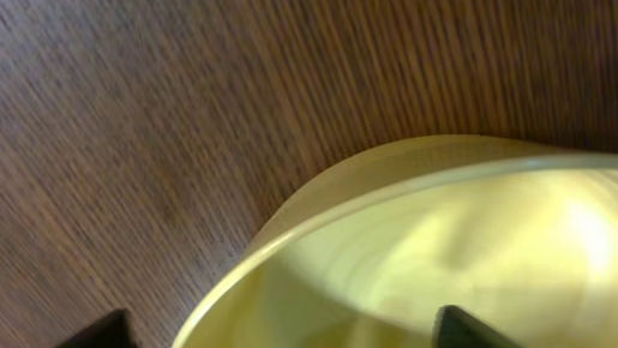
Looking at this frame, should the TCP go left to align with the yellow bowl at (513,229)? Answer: nope
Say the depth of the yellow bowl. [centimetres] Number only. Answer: 10.2
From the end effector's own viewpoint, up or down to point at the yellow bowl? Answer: up
